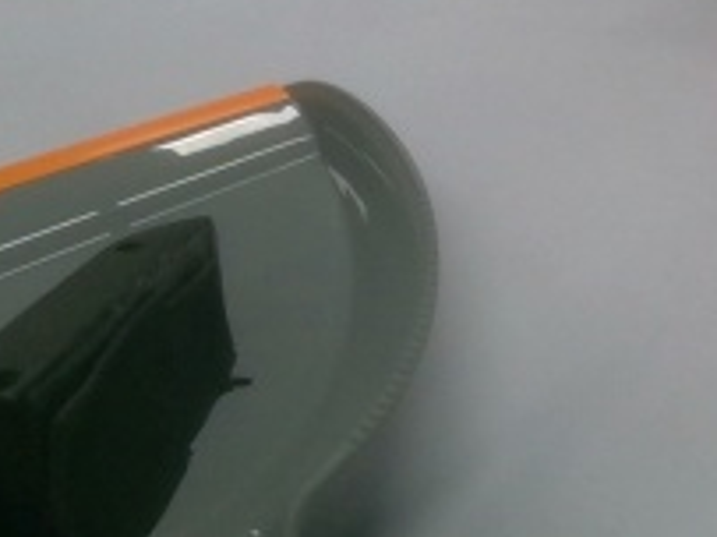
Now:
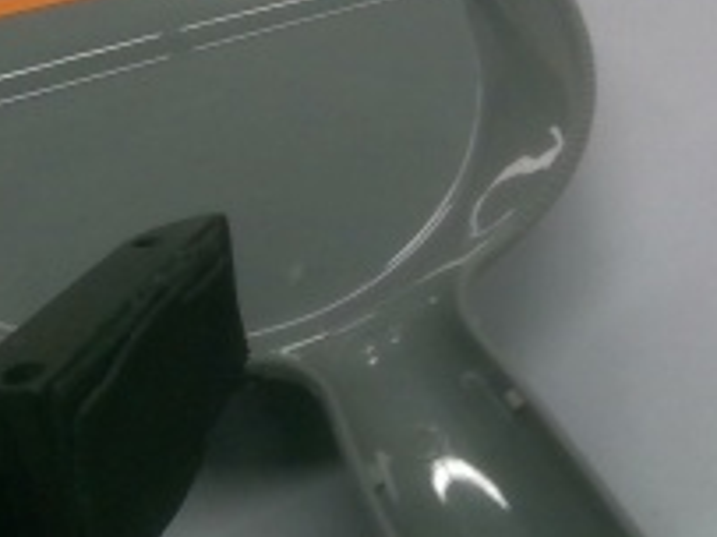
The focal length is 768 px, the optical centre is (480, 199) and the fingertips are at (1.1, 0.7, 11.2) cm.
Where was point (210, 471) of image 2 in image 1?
out of view
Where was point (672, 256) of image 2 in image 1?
[542, 421]
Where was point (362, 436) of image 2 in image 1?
out of view
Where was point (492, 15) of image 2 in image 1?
[358, 185]
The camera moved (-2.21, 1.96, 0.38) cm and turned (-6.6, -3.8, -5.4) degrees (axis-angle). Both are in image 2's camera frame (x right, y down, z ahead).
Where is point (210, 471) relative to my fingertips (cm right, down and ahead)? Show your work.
Same point in image 1: out of view, so can't triangulate
Estimated depth ≈ 13.2 cm
Right of the camera = (x − centre x) × depth ÷ focal length = (210 − 480) × 13.2 ÷ 768 = -4.6 cm
Down from the camera = (y − centre y) × depth ÷ focal length = (471 − 199) × 13.2 ÷ 768 = 4.7 cm
Offset = (right, down, depth) − fingertips = (-4.6, 4.7, 13.2) − (1.1, 0.7, 11.2) = (-5.7, 4.0, 2.0) cm
Would the fingertips close on that exact spot? no
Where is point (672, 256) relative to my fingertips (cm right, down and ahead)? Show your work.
Same point in image 1: (542, 421)
Lens distortion: small
With the camera's turn undone = (542, 421) rotated by (6.6, 3.8, 5.4) degrees = (575, 336)
Parallax in x = 575 − 672 = -97 px
Pixels from centre = 575 − 480 = 95 px
Depth = (focal length × move right − pixels from centre × move ahead) ÷ parallax = (768 × (-2.21) − 95 × 0.38) ÷ (-97) = (-1697.28 − 36.1) ÷ (-97) = -1733.38 ÷ (-97) = 17.9 cm
Right of the camera = (x − centre x) × depth ÷ focal length = (672 − 480) × 17.9 ÷ 768 = 4.5 cm
Down from the camera = (y − centre y) × depth ÷ focal length = (256 − 199) × 17.9 ÷ 768 = 1.3 cm
Offset = (right, down, depth) − fingertips = (4.5, 1.3, 17.9) − (1.1, 0.7, 11.2) = (3.4, 0.6, 6.7) cm
Would the fingertips close on that exact spot? no
